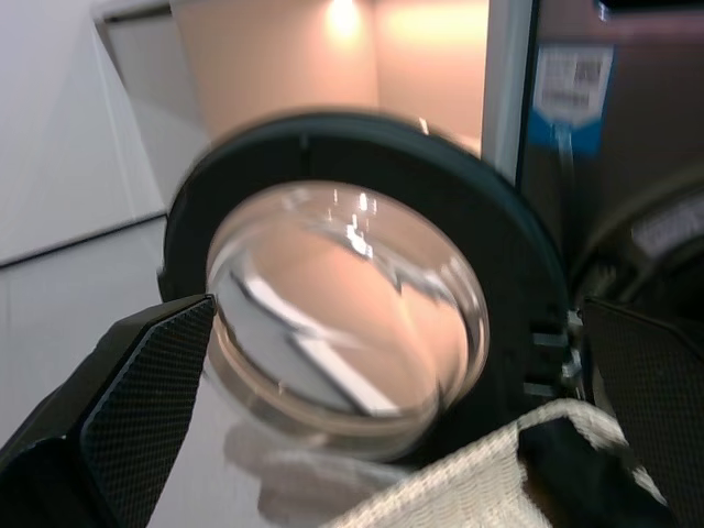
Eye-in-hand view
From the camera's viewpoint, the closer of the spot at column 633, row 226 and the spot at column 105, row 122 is the spot at column 633, row 226.
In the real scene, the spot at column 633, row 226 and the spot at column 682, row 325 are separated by 29 cm, point to point.
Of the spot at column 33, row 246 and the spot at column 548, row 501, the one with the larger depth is the spot at column 33, row 246.
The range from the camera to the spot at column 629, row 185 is 31 cm.
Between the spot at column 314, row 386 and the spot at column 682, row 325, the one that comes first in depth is the spot at column 682, row 325.
